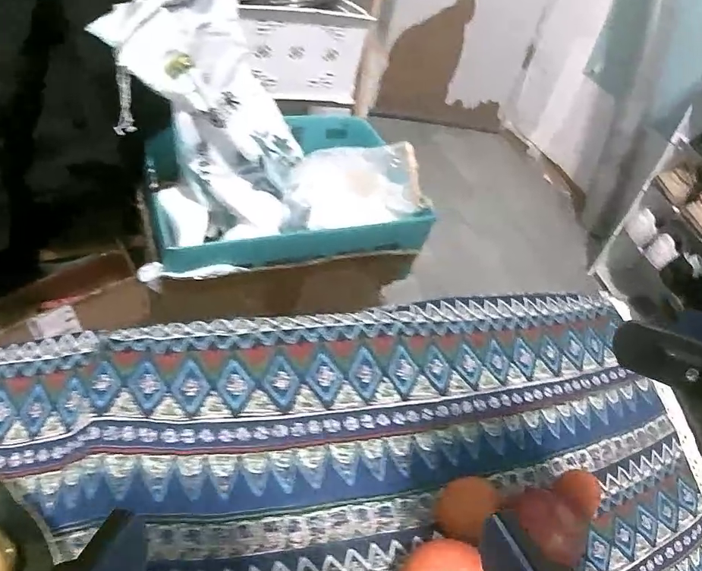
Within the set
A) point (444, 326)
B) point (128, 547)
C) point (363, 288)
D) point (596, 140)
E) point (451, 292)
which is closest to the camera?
point (128, 547)

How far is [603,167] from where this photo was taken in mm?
1370

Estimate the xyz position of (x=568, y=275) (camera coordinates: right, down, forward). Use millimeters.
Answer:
(634, -55, 1261)

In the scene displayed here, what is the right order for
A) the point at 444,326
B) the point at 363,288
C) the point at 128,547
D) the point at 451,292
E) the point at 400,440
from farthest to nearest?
the point at 451,292, the point at 363,288, the point at 444,326, the point at 400,440, the point at 128,547

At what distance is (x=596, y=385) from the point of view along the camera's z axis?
452mm

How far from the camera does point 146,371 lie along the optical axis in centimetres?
32.7

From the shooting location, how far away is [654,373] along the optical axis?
14.0 centimetres

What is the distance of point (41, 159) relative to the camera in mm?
508

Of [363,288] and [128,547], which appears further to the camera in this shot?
[363,288]

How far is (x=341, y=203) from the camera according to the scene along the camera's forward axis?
0.595 m

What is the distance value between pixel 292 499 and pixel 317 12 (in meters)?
0.660

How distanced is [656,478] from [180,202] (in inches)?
25.48

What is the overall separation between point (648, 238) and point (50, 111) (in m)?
1.310

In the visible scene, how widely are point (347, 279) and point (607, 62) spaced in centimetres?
148.1

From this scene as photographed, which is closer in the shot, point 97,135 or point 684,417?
point 684,417

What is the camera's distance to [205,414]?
32.7 cm

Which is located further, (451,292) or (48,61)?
(451,292)

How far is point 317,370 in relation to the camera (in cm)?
37.5

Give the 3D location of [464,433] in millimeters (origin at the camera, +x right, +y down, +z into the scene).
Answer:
(101, 125, 384)

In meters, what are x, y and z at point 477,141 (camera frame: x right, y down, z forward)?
(0.502, -0.587, 1.755)

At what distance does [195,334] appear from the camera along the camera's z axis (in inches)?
14.25

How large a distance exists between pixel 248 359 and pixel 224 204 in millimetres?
265

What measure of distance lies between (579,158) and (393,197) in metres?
1.358
